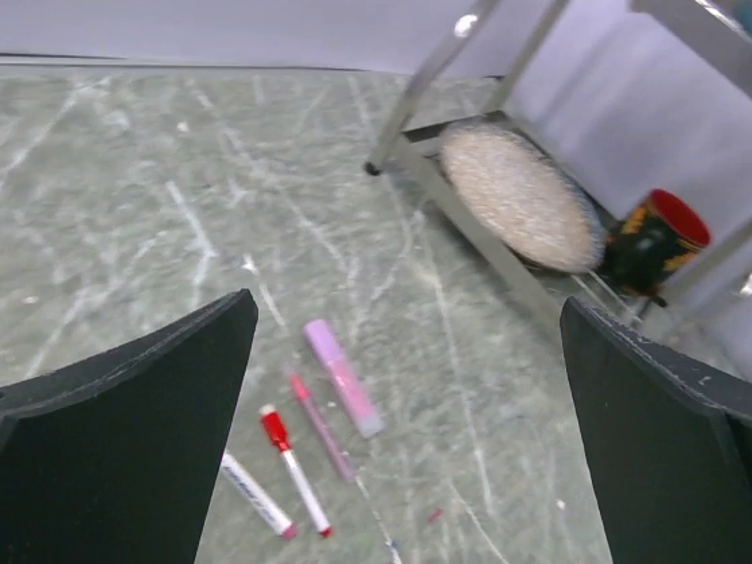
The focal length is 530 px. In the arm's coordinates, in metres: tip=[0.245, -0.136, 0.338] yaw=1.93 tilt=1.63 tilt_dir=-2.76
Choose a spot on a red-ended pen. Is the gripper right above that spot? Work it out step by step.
Red-ended pen: pixel (271, 419)
Where the gripper would land: (222, 558)
Error right in the picture ≈ 0.010 m
Error up in the picture ≈ 0.100 m
Picture right, in the arm's axes = (cos(yaw), sin(yaw)) = (cos(1.93), sin(1.93)) = (-0.352, 0.936)
Picture up, in the arm's axes = (-sin(yaw), cos(yaw)) = (-0.936, -0.352)
Move = error right × picture right + error up × picture up = 0.010 × (-0.352, 0.936) + 0.100 × (-0.936, -0.352) = (-0.097, -0.026) m
New position = tip + move = (0.245, -0.136) + (-0.097, -0.026) = (0.148, -0.162) m
Distance to move = √((-0.097)² + (-0.026)²) = 0.100 m
Lined up (within 0.02 m)? 0.100 ≥ 0.02, so no
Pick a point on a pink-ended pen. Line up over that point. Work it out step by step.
Pink-ended pen: pixel (297, 385)
Where the gripper would land: (222, 558)
Error right in the picture ≈ 0.027 m
Error up in the picture ≈ 0.134 m
Picture right, in the arm's axes = (cos(yaw), sin(yaw)) = (cos(1.93), sin(1.93)) = (-0.352, 0.936)
Picture up, in the arm's axes = (-sin(yaw), cos(yaw)) = (-0.936, -0.352)
Move = error right × picture right + error up × picture up = 0.027 × (-0.352, 0.936) + 0.134 × (-0.936, -0.352) = (-0.135, -0.022) m
New position = tip + move = (0.245, -0.136) + (-0.135, -0.022) = (0.110, -0.158) m
Distance to move = √((-0.135)² + (-0.022)²) = 0.137 m
Lined up before the move (within 0.02 m)? 0.137 ≥ 0.02, so no
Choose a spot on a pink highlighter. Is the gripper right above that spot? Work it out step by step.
Pink highlighter: pixel (320, 338)
Where the gripper would land: (222, 558)
Error right in the picture ≈ 0.038 m
Error up in the picture ≈ 0.180 m
Picture right, in the arm's axes = (cos(yaw), sin(yaw)) = (cos(1.93), sin(1.93)) = (-0.352, 0.936)
Picture up, in the arm's axes = (-sin(yaw), cos(yaw)) = (-0.936, -0.352)
Move = error right × picture right + error up × picture up = 0.038 × (-0.352, 0.936) + 0.180 × (-0.936, -0.352) = (-0.182, -0.028) m
New position = tip + move = (0.245, -0.136) + (-0.182, -0.028) = (0.063, -0.164) m
Distance to move = √((-0.182)² + (-0.028)²) = 0.184 m
Lined up (within 0.02 m)? 0.184 ≥ 0.02, so no
